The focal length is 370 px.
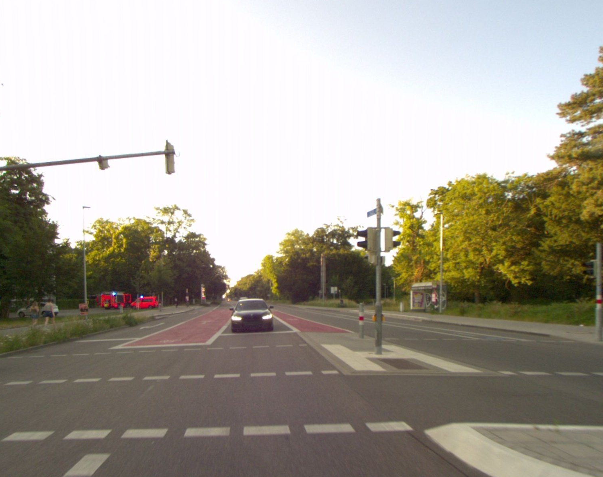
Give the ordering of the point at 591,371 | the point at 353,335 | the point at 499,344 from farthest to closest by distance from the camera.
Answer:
the point at 353,335 > the point at 499,344 > the point at 591,371

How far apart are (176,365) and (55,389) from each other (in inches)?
113

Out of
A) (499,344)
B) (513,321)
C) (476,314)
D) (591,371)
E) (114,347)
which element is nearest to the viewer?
(591,371)

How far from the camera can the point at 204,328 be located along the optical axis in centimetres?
1939

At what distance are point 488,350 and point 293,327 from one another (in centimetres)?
951

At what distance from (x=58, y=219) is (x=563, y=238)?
190ft

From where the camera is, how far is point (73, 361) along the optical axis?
9.36m

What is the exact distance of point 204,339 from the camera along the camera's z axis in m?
14.0

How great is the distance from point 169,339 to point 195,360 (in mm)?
5817

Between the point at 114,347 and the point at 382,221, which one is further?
the point at 114,347

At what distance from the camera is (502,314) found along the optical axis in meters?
26.7

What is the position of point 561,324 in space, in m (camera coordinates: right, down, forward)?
(13.62, 4.81, 21.53)

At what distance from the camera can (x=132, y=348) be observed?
1174 cm

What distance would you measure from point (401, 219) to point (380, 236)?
3013 inches

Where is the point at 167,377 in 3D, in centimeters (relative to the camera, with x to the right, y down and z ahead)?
(-288, 295, 714)

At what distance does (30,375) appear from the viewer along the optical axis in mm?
7610

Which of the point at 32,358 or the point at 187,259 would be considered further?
the point at 187,259

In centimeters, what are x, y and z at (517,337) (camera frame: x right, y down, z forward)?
(889, 429, 1656)

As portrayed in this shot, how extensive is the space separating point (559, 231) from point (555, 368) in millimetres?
52553

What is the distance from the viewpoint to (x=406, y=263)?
181ft

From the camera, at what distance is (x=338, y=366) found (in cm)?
816

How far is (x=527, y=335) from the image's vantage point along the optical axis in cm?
1671

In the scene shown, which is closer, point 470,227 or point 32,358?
point 32,358
